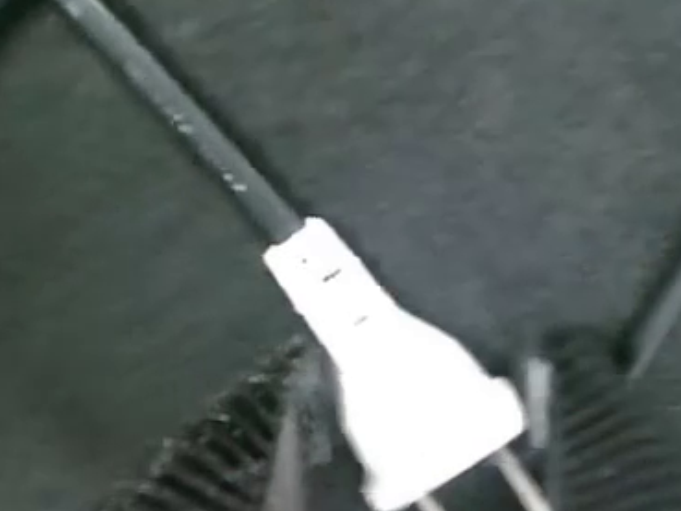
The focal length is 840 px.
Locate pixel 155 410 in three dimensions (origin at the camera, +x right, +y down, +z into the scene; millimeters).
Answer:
(-26, 22, 124)

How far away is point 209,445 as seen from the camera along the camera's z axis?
0.343 ft

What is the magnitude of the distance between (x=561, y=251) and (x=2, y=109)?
7.6cm

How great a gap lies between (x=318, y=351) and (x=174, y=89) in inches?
1.58

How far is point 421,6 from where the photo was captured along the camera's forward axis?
0.10m

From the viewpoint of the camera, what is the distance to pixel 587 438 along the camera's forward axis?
0.326ft

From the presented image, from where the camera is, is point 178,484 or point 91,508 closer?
point 178,484

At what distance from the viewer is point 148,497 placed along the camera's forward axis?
9.8cm

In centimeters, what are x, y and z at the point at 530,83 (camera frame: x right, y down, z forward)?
(2.5, -2.3, 10.8)

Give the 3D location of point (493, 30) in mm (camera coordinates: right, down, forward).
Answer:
(20, -29, 106)

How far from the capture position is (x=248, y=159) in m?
0.11

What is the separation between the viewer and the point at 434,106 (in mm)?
109

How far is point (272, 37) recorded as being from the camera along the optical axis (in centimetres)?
10.7

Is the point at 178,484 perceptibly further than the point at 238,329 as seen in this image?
No

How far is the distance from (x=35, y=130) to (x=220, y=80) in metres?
0.02

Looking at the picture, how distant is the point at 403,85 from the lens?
109 millimetres

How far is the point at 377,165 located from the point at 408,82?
1.2 cm

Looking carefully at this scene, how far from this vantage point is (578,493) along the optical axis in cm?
9.2
